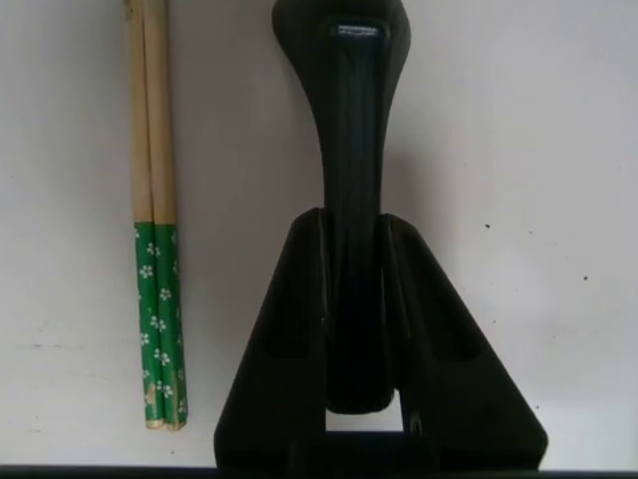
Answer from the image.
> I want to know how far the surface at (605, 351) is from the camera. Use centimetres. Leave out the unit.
17.1
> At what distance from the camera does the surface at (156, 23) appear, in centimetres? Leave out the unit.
15.4
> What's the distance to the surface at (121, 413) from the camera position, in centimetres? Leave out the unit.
15.8
